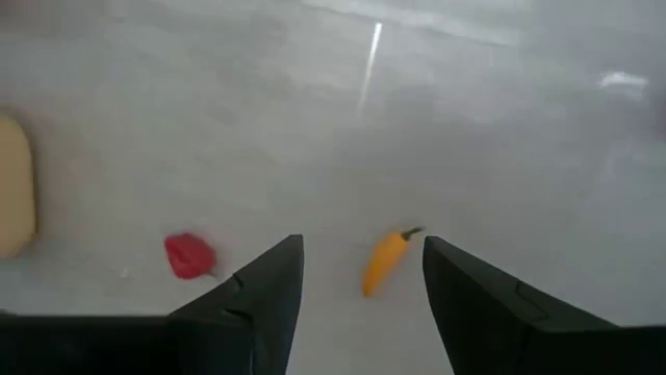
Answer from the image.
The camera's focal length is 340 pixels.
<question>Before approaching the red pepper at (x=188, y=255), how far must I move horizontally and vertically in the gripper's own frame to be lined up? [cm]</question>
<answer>Left: 11.7 centimetres / down: 7.6 centimetres</answer>
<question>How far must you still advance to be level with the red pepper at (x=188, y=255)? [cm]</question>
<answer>11.7 centimetres</answer>
